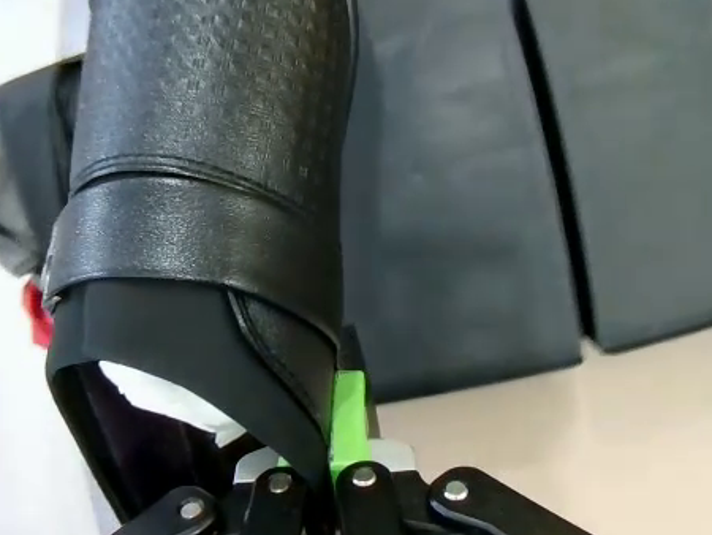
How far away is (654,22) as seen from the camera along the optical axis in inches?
9.59

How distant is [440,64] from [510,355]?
0.148 meters

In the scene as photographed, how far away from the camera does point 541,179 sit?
0.267 meters

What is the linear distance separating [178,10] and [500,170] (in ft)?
0.631

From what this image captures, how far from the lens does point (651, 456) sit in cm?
31.6

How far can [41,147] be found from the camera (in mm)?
618

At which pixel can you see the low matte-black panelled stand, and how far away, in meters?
(670, 100), 0.250 meters

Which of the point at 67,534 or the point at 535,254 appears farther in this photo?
the point at 67,534

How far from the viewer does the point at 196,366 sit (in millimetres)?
99

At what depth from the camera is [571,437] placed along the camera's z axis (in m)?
0.329

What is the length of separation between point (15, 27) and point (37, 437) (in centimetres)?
139.2

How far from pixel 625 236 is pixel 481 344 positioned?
0.091 m

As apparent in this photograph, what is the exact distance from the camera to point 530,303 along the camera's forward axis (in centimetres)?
27.7

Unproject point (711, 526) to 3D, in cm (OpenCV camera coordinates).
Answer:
(23.5, 17.0, 30.1)

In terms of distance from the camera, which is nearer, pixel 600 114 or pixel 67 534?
pixel 600 114

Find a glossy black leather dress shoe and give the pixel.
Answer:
[212,100]

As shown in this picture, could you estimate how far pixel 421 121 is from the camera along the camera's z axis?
0.273 metres

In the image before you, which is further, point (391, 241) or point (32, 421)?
point (32, 421)

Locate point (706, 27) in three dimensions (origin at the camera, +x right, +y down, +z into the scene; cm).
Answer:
(18.2, -12.0, 23.9)
